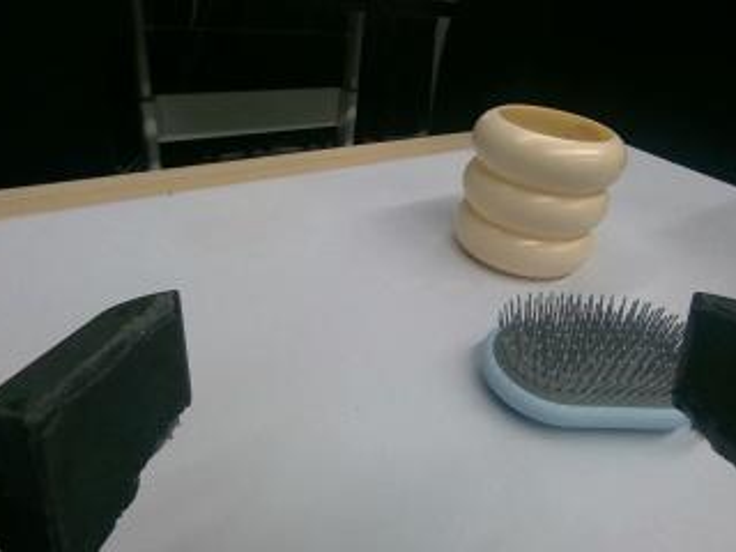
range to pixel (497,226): 33.5 centimetres
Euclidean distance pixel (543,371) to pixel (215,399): 15.4 centimetres
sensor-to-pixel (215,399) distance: 23.1 centimetres
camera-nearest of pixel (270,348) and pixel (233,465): pixel (233,465)
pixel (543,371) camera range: 23.3 centimetres
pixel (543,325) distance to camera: 26.0 centimetres
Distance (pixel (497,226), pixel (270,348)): 17.2 centimetres
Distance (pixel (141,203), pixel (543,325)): 29.4 centimetres
